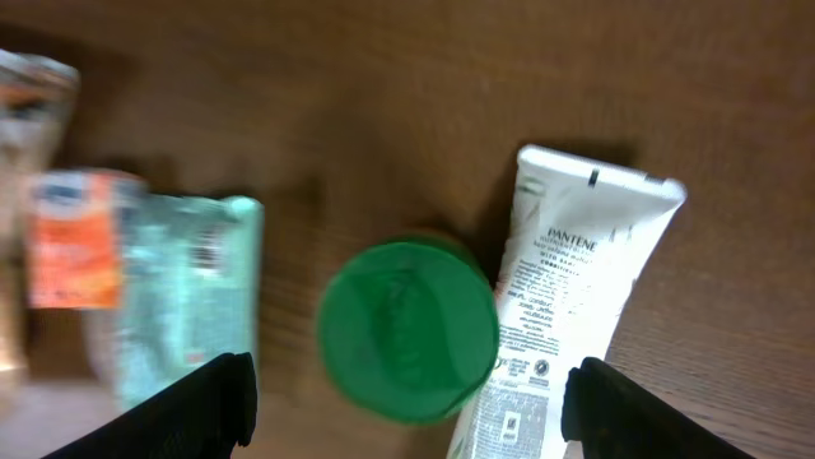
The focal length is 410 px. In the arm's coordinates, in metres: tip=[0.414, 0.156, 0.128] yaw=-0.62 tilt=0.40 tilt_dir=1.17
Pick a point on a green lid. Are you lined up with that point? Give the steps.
Green lid: pixel (409, 320)
Spot straight below the gripper: (418, 322)
Offset right in the picture: about -0.003 m
Offset up in the picture: about 0.001 m
Picture right, in the arm's axes = (cos(yaw), sin(yaw)) = (cos(-0.62), sin(-0.62)) = (0.814, -0.581)
Picture up, in the arm's axes = (-sin(yaw), cos(yaw)) = (0.581, 0.814)
Move = offset right * picture right + offset up * picture up = -0.003 * (0.814, -0.581) + 0.001 * (0.581, 0.814) = (-0.002, 0.003) m
Target = tip + move = (0.414, 0.156) + (-0.002, 0.003) = (0.412, 0.159) m
Distance to move = sqrt((-0.002)^2 + 0.003^2) = 0.004 m
Lined up (within 0.02 m)? 0.004 < 0.02, so yes
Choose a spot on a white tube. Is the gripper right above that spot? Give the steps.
White tube: pixel (592, 208)
Spot straight below the gripper: (418, 322)
Offset right in the picture: about 0.078 m
Offset up in the picture: about 0.041 m
Picture right, in the arm's axes = (cos(yaw), sin(yaw)) = (cos(-0.62), sin(-0.62)) = (0.814, -0.581)
Picture up, in the arm's axes = (-sin(yaw), cos(yaw)) = (0.581, 0.814)
Move = offset right * picture right + offset up * picture up = 0.078 * (0.814, -0.581) + 0.041 * (0.581, 0.814) = (0.087, -0.012) m
Target = tip + move = (0.414, 0.156) + (0.087, -0.012) = (0.501, 0.144) m
Distance to move = sqrt(0.087^2 + (-0.012)^2) = 0.088 m
Lined up (within 0.02 m)? 0.088 >= 0.02, so no
